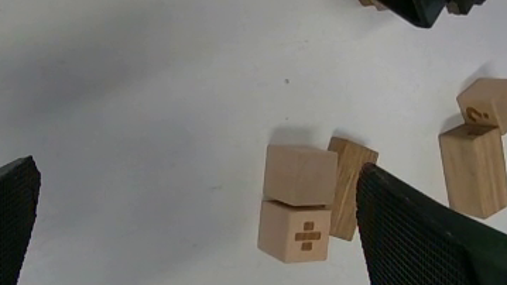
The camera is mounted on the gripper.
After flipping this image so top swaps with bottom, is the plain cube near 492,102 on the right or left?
Right

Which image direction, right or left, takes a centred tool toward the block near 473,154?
Right

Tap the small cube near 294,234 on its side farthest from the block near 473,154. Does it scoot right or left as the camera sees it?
Right

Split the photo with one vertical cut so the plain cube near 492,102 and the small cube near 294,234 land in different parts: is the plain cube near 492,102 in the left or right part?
Right

